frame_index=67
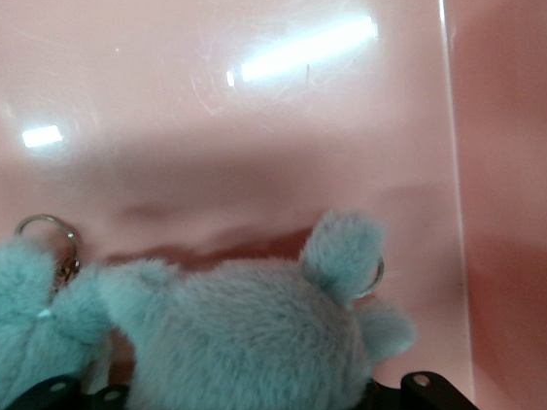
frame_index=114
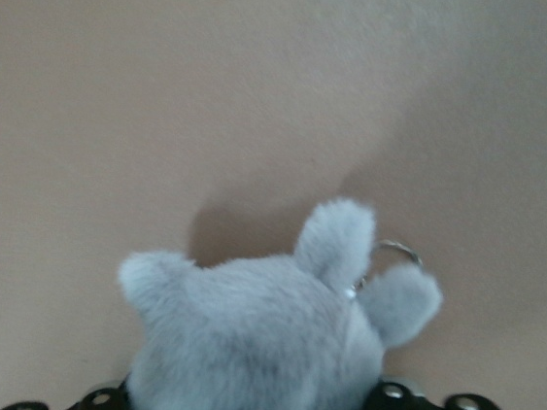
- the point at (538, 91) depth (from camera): 12.9 cm
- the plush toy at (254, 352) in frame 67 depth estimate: 8.7 cm
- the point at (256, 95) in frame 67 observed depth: 13.2 cm
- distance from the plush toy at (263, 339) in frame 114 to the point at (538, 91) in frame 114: 12.6 cm
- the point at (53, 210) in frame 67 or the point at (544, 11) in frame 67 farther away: the point at (53, 210) in frame 67
